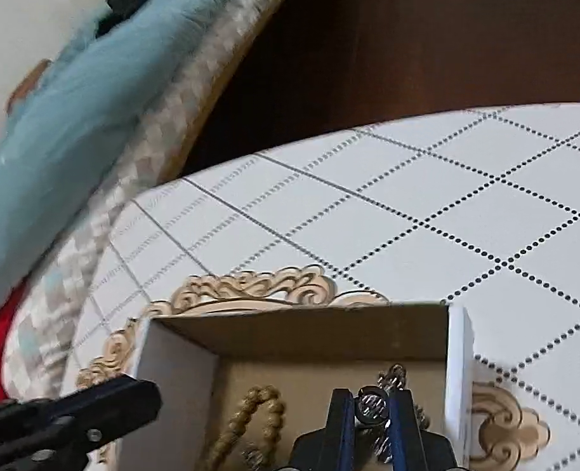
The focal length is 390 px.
In this image, the depth of the surface at (419, 181) is roughly 0.27m.
The actual distance between the surface at (459, 287) and the surface at (442, 101) is close to 0.91m.
The front-to-back separation from the surface at (459, 287) back to the surface at (320, 156) is 0.13m.
The surface at (529, 192) sits 0.22m from the camera.
Along the camera's viewing axis, the surface at (485, 76) is 0.95m out.
